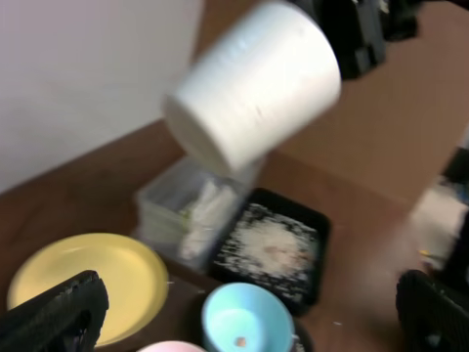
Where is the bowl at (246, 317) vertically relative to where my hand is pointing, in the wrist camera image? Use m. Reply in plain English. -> Estimate: 0.321m down.
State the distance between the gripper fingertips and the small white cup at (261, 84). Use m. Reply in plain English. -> Distance is 0.107m.
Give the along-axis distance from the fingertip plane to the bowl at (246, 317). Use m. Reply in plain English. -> I'd say 0.258m.
